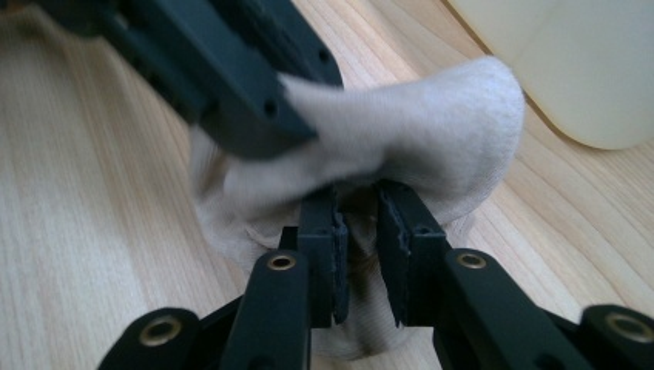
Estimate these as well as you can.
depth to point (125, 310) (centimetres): 10.3
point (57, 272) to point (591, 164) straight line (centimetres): 20.8
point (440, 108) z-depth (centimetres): 7.1
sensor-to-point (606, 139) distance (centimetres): 13.6
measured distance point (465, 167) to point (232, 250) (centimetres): 7.1
